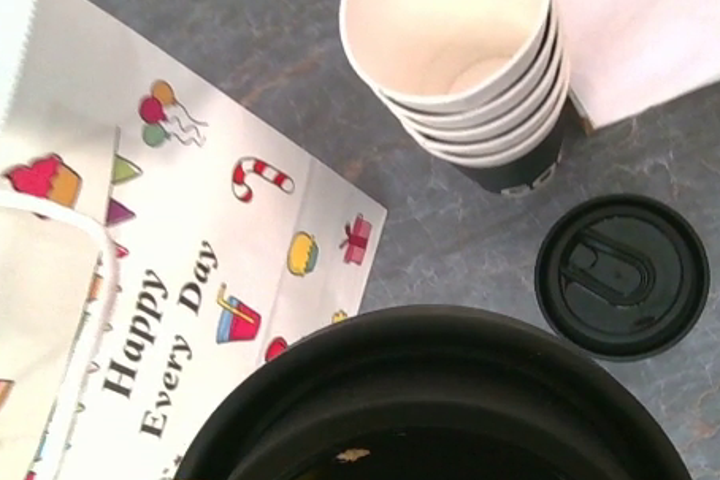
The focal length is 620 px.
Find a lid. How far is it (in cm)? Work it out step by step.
Location: (620, 268)
Opposite edges: (536, 277), (709, 277)
Span in pixels = 709 - 536 = 173 px
Actual span ≈ 8.6 cm
Depth = focal length · actual span / span in pixels = 620 · 8.6 / 173 = 30.8 cm
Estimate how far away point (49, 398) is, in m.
0.215
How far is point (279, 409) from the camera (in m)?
0.095
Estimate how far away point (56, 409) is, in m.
0.219
